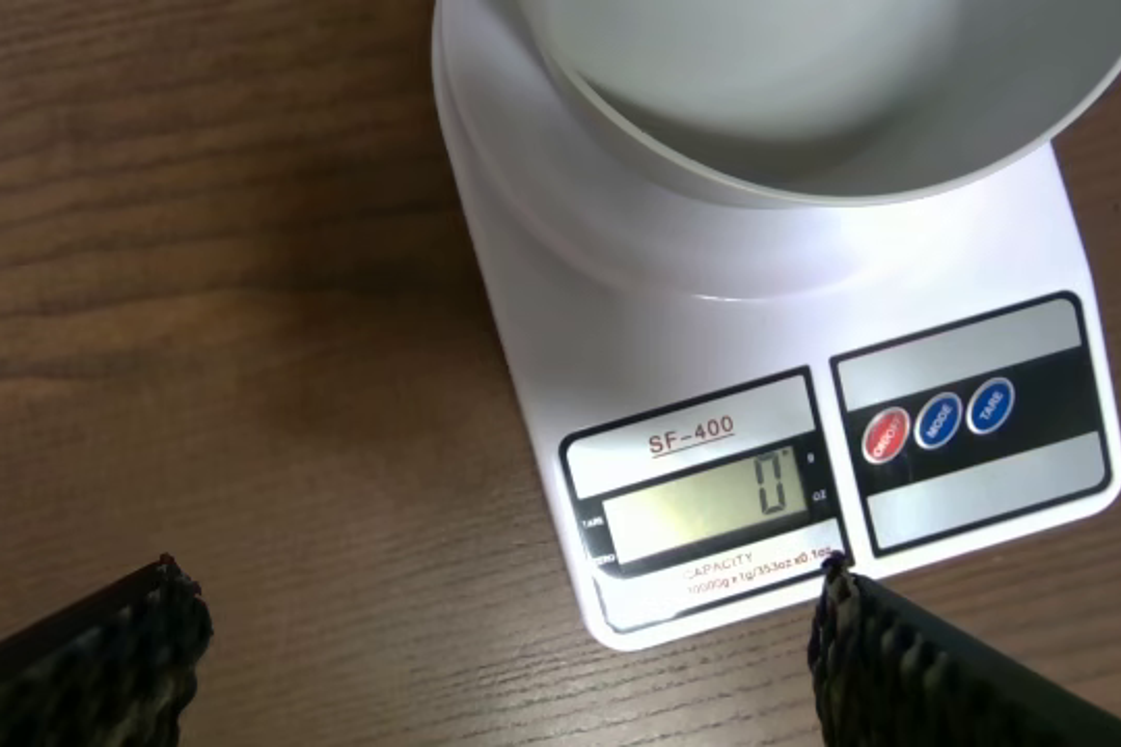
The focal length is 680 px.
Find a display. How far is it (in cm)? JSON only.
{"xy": [706, 499], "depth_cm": 17.4}
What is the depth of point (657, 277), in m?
0.16
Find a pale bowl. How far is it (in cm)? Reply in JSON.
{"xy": [841, 104], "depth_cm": 15.9}
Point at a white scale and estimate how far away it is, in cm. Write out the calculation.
Location: (530, 312)
Endpoints: (502, 337), (1060, 174)
Apparent size = √((1060 − 502)² + (337 − 174)²) = 581 px
True size ≈ 15.1 cm
Distance = focal length × true size ÷ apparent size = 680 × 15.1 ÷ 581 = 17.7 cm
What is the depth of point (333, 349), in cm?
19.2
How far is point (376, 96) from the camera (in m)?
0.19
